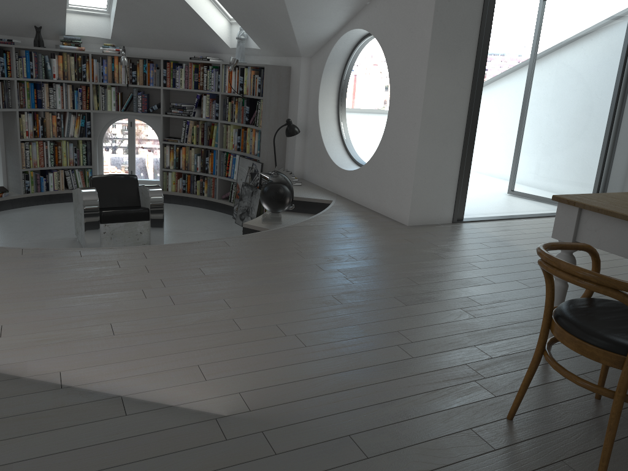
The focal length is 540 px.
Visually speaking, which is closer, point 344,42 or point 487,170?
point 344,42

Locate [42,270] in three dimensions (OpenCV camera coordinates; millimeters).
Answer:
(-1635, 311, 3275)

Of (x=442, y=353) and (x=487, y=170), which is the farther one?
(x=487, y=170)

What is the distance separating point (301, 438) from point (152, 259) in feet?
6.65

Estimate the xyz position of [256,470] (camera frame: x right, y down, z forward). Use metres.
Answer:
(-0.19, 0.81, 1.77)

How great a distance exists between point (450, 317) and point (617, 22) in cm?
2586

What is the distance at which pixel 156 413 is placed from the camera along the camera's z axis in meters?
2.01

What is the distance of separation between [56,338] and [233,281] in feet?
3.60

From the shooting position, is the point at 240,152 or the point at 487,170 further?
the point at 487,170

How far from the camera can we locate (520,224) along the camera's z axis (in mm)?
5358

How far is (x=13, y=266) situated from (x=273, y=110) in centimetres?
407

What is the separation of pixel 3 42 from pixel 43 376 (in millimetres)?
5907

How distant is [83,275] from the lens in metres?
3.26

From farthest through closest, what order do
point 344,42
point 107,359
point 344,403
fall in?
point 344,42, point 107,359, point 344,403

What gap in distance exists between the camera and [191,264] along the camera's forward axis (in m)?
3.57

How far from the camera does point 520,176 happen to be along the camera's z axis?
26284mm

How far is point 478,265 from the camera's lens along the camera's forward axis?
4001 mm

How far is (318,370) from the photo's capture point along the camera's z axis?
239 cm

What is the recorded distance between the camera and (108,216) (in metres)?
5.65

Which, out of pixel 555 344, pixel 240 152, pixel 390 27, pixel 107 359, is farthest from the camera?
pixel 240 152

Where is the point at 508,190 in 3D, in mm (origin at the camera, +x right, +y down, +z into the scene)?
(2460, -363, 6869)

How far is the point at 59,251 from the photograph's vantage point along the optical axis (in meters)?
3.62

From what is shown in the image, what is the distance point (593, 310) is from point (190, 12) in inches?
246
